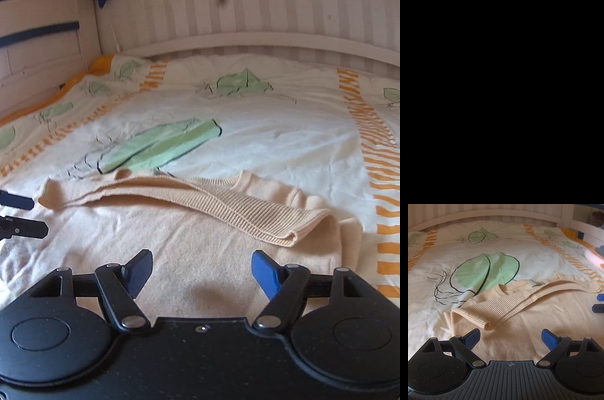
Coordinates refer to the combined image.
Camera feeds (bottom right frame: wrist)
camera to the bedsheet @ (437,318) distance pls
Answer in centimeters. 19.1 centimeters
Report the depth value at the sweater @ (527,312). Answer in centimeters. 19.5 centimeters
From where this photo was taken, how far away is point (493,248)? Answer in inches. 19.5 inches
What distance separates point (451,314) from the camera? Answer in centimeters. 17.0 centimeters
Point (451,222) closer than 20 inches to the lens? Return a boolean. False
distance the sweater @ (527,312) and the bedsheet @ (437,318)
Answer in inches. 6.9 inches
